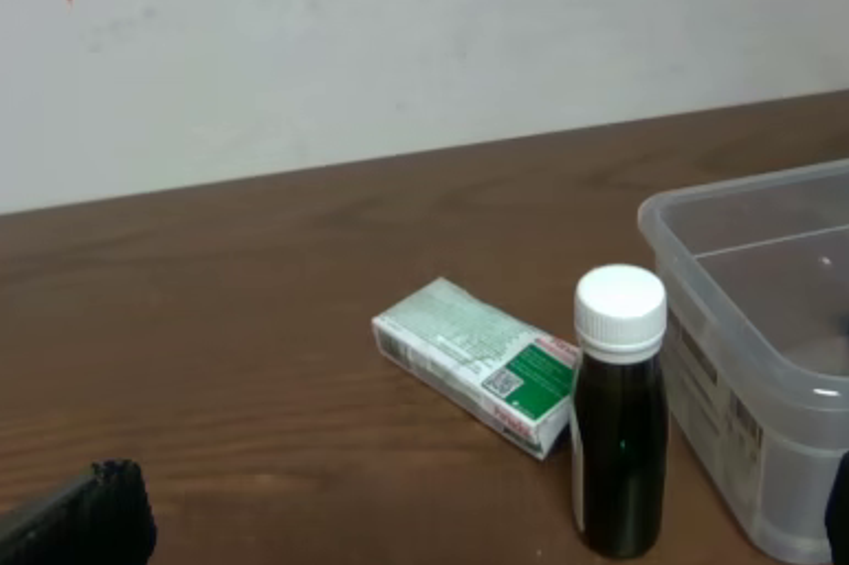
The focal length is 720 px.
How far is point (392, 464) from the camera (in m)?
0.323
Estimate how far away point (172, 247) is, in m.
0.523
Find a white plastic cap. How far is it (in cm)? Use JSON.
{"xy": [621, 295], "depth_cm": 22.9}
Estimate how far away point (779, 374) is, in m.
0.219
